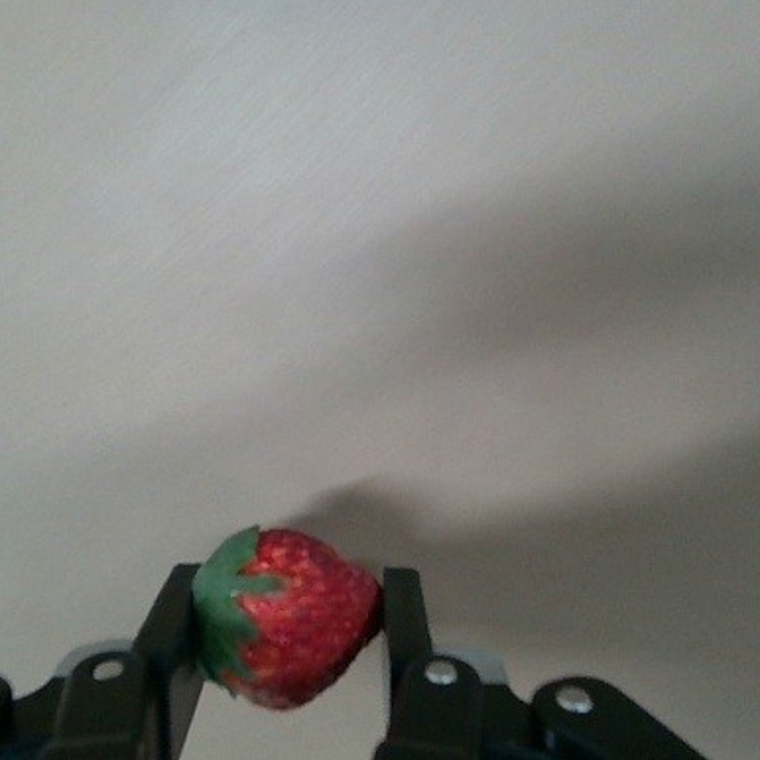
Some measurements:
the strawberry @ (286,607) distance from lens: 126 millimeters
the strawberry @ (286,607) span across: 31 millimeters
